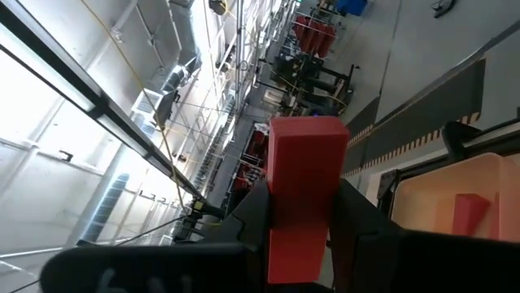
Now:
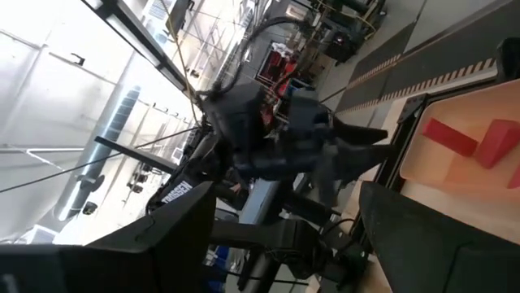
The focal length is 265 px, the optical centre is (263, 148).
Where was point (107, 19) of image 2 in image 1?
[98, 119]
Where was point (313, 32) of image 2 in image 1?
[290, 111]
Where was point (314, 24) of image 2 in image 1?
[290, 105]
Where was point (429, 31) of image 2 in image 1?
[393, 103]
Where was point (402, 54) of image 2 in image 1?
[374, 124]
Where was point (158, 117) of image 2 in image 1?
[144, 205]
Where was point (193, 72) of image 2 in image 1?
[180, 156]
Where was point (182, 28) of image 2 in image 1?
[169, 119]
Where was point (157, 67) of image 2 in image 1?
[144, 156]
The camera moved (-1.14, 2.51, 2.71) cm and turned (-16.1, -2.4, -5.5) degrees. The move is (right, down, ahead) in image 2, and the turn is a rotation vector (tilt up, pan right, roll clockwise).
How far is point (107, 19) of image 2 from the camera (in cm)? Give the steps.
Same point in image 1: (98, 119)
Lens distortion: small
With the camera's turn undone = (98, 119) rotated by (16.1, 2.4, 5.5) degrees = (108, 24)
Parallax in y = 24 − 19 = 5 px, too small to triangulate
Estimated depth ≈ 176.2 cm
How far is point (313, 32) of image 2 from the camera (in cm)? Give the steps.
Same point in image 1: (290, 111)
Lens distortion: small
With the camera's turn undone = (290, 111) rotated by (16.1, 2.4, 5.5) degrees = (312, 33)
Parallax in x = 312 − 313 = -1 px, too small to triangulate
Estimated depth ≈ 450.9 cm
